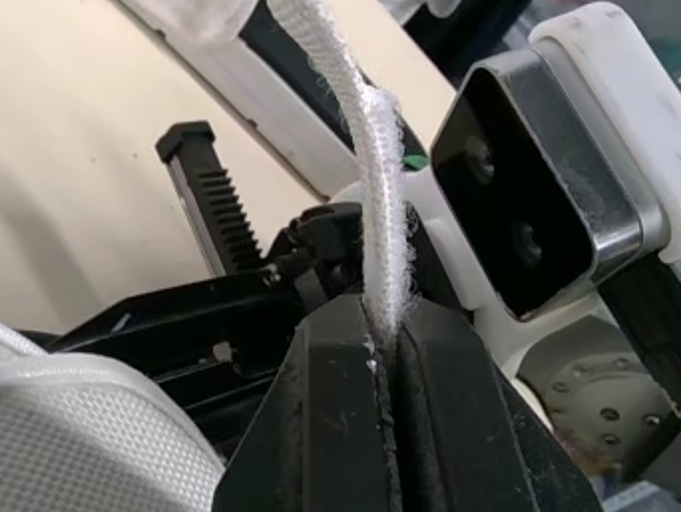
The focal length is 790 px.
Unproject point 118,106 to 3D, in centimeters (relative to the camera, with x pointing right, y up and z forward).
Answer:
(-7.7, 5.2, 26.9)

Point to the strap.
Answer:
(365, 160)

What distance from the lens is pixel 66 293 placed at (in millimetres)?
202

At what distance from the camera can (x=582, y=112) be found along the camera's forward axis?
5.27 inches

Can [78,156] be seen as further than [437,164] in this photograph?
Yes

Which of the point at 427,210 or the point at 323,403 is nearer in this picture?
the point at 323,403

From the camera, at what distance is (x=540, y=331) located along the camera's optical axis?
6.89 inches

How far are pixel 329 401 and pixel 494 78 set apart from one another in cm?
8.4

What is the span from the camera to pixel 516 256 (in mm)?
149

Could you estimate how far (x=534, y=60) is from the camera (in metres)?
0.14

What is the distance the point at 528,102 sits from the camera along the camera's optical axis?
0.440ft

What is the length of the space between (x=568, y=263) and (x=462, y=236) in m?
0.03

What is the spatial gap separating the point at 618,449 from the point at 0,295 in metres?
0.19

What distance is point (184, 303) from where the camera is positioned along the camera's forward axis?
15.3cm

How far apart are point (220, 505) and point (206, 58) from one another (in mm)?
277

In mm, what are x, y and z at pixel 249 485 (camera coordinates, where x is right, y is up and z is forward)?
(-8, -19, 64)

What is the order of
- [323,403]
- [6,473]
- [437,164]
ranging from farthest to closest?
[437,164] → [6,473] → [323,403]

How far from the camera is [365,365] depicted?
75 millimetres
